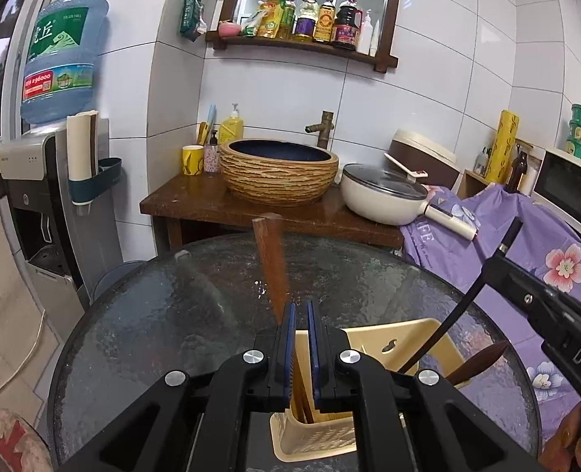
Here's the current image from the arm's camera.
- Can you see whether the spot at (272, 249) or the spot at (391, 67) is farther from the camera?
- the spot at (391, 67)
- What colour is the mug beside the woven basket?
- Yellow
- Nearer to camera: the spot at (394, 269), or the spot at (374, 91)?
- the spot at (394, 269)
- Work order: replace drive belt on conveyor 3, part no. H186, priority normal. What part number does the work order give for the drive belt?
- H186
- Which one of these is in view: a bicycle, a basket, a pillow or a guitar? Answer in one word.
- Basket
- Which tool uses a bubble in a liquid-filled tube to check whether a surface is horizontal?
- A spirit level
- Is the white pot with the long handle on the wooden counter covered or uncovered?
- It is covered with a lid.
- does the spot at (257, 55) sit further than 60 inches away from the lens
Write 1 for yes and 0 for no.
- 0
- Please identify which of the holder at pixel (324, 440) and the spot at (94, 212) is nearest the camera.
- the holder at pixel (324, 440)
